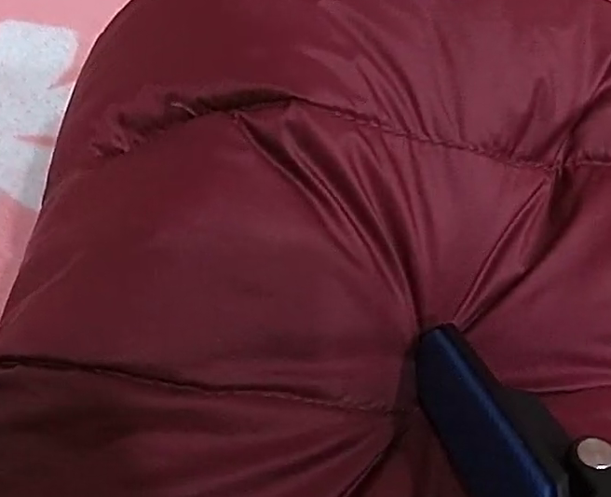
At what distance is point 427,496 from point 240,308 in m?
0.049

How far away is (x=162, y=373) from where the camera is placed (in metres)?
0.089

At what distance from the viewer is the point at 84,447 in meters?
0.083

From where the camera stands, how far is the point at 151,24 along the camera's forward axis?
0.398 feet

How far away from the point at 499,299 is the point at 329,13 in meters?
0.068

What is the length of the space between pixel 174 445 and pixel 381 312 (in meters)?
0.044

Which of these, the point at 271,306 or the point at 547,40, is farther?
the point at 547,40

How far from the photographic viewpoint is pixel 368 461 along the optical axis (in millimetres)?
98

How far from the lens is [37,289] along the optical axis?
0.101 meters

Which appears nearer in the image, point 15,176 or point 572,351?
point 572,351

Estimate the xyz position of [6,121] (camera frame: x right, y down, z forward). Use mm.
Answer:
(-112, -47, 192)

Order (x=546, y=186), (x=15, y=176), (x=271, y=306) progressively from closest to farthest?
(x=271, y=306)
(x=546, y=186)
(x=15, y=176)

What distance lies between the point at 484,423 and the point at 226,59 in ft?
0.277

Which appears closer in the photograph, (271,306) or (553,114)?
(271,306)

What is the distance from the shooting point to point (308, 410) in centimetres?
9.6

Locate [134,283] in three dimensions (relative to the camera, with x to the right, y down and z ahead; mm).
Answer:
(-29, 6, 94)

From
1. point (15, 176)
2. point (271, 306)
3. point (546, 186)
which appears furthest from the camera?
point (15, 176)

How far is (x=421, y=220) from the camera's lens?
4.36 inches

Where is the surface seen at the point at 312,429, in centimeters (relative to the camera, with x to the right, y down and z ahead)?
(0.2, 3.1, 9.5)

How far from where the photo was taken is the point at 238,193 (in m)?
0.102

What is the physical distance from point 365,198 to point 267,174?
0.062ft

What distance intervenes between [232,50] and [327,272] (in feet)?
0.159

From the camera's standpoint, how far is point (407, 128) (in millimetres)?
111
